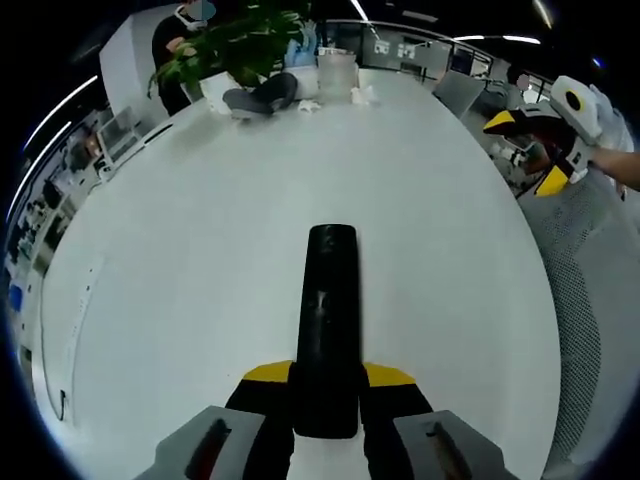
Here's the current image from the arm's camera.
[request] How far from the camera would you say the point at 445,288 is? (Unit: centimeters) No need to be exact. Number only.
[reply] 15
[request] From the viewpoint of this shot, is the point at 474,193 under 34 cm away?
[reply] yep
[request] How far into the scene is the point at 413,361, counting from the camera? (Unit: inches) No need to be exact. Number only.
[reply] 5
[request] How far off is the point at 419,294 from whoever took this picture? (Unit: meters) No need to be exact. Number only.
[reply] 0.15
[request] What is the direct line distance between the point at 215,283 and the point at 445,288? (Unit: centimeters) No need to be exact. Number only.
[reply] 19
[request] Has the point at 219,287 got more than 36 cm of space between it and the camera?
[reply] nope
